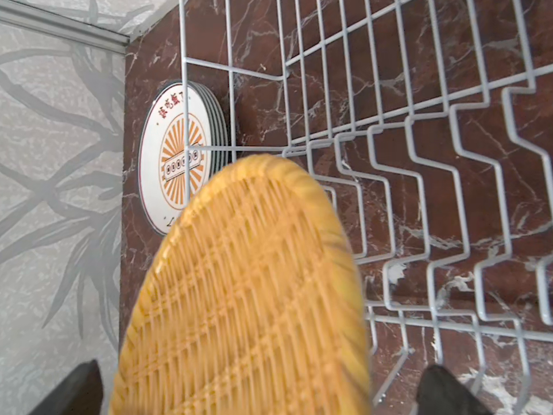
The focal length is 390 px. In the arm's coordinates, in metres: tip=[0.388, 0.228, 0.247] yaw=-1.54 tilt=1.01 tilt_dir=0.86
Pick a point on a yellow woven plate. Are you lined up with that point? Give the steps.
Yellow woven plate: pixel (239, 397)
Going straight down, the gripper lands at: (318, 360)
Offset right in the image ≈ -0.042 m
Offset up in the image ≈ -0.023 m
Image right, in the arm's axes = (cos(yaw), sin(yaw)) = (cos(-1.54), sin(-1.54)) = (0.031, -1.000)
Image up, in the arm's axes = (-sin(yaw), cos(yaw)) = (1.000, 0.031)
Move = offset right × image right + offset up × image up = -0.042 × (0.031, -1.000) + (-0.023) × (1.000, 0.031) = (-0.024, 0.041) m
Target = tip + move = (0.388, 0.228) + (-0.024, 0.041) = (0.364, 0.269) m
Length of the move = √((-0.024)² + 0.041²) = 0.048 m
Lined up (within 0.02 m)? 0.048 ≥ 0.02, so no
